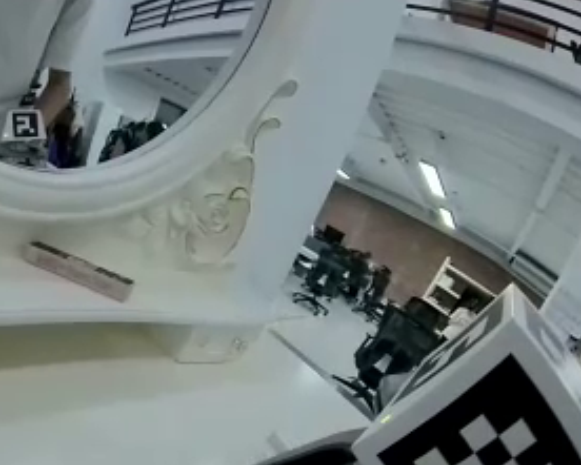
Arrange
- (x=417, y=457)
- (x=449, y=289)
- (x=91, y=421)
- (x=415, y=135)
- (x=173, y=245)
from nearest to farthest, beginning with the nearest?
(x=417, y=457)
(x=91, y=421)
(x=173, y=245)
(x=415, y=135)
(x=449, y=289)

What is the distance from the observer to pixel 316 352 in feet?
10.973

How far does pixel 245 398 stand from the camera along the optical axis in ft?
1.280

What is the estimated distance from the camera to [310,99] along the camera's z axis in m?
0.595

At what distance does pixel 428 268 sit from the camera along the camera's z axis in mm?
5557

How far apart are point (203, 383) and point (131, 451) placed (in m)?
0.163

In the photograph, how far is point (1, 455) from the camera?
128mm

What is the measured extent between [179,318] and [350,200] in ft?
19.115

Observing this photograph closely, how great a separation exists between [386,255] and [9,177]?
19.148ft

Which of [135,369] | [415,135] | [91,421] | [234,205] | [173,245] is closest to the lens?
[91,421]

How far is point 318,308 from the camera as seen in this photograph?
188.79 inches

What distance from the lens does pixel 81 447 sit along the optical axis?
182mm

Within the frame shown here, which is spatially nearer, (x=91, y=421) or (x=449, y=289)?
(x=91, y=421)

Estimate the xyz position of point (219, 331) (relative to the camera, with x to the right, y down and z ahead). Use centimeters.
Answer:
(-9.0, 13.1, 41.1)

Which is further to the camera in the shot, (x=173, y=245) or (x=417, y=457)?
(x=173, y=245)

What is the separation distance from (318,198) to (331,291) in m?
4.528

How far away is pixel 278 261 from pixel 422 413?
0.679 meters

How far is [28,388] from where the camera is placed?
20.4cm

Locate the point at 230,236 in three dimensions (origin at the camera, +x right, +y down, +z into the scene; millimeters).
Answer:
(-94, 5, 525)

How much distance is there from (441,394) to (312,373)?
1.747 ft

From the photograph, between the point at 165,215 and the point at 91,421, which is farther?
the point at 165,215

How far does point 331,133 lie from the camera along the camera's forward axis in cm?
71.9

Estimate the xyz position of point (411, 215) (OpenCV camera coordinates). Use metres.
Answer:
(2.023, -0.328, 5.803)
